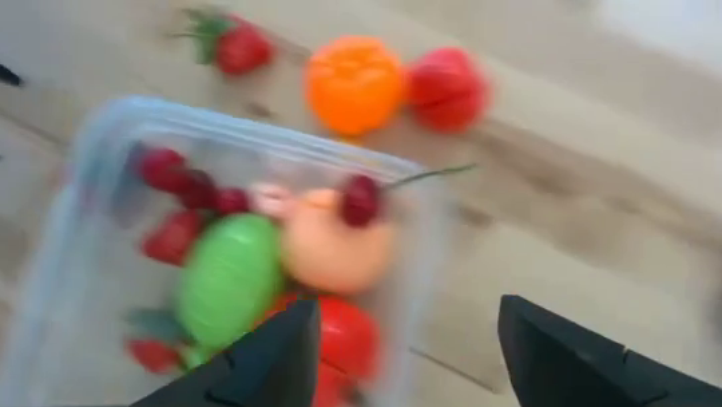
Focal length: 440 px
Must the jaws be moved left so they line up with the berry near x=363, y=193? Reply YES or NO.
YES
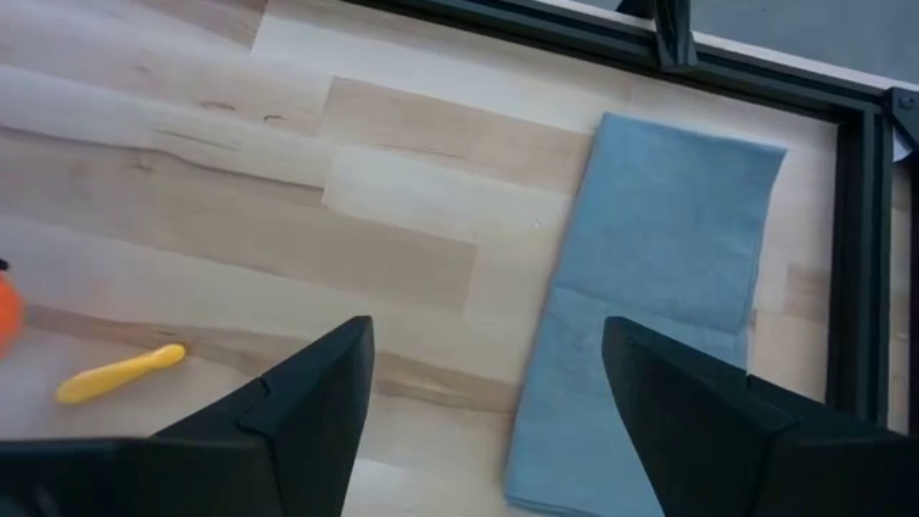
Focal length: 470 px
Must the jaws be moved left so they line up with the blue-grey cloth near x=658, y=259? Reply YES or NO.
NO
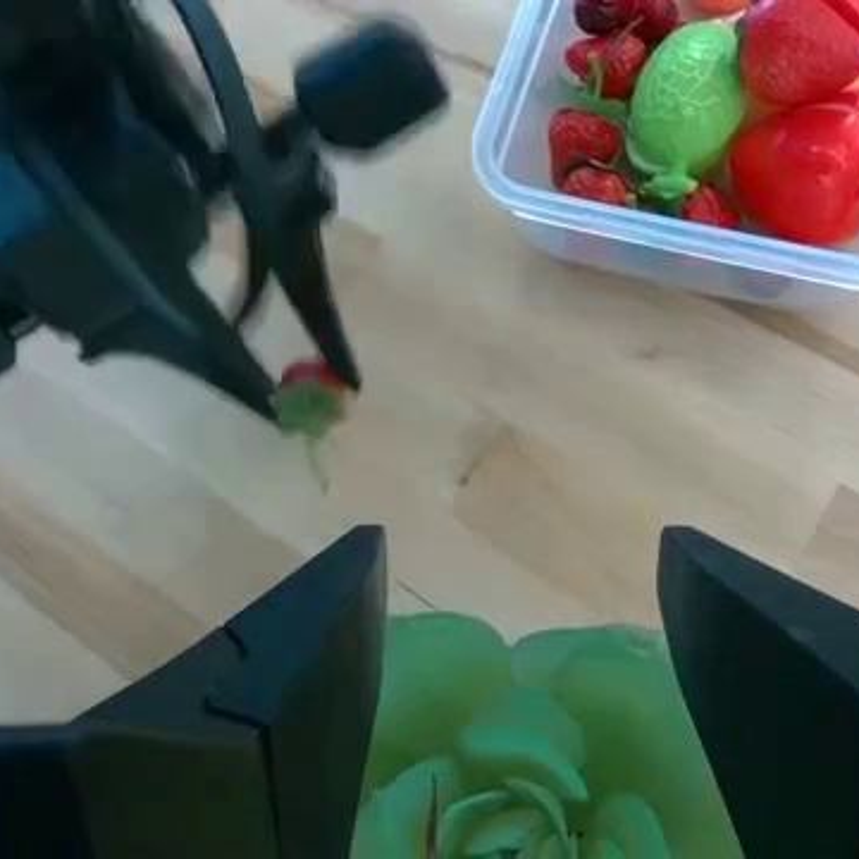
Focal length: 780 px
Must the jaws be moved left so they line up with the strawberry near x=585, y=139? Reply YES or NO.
NO
